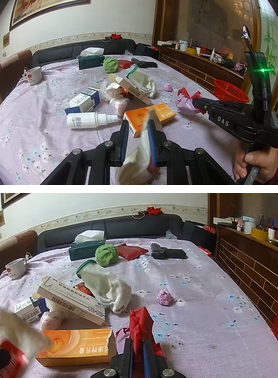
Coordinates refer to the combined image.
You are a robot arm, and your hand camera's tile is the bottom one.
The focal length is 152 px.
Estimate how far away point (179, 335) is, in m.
0.204
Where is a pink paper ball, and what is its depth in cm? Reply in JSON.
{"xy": [165, 297], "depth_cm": 25.5}
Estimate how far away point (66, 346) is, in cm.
16.7
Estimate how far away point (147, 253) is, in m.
0.523
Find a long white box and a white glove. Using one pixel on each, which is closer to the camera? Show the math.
Long white box: at (72, 298), depth ≈ 20.6 cm
White glove: at (108, 286), depth ≈ 23.6 cm
Depths: 20.6 < 23.6
Closer to the camera: long white box
